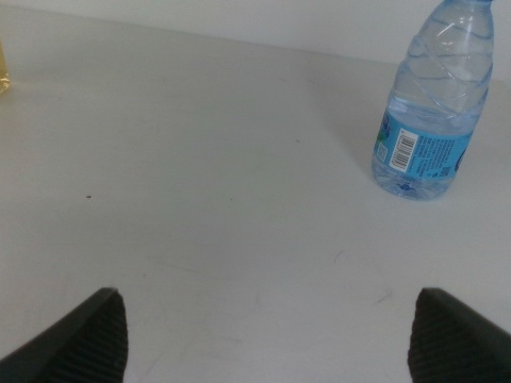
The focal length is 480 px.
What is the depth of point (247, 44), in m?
0.60
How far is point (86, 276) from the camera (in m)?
0.29
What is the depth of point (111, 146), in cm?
40.1
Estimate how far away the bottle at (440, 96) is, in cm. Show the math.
Real span ≈ 6.1 cm
Endpoints: (395, 81), (482, 110)
Span in the image = √((482 − 395)² + (110 − 81)²) = 92 px
Distance = focal length × real span / span in the image = 480 × 6.1 / 92 = 31.8 cm
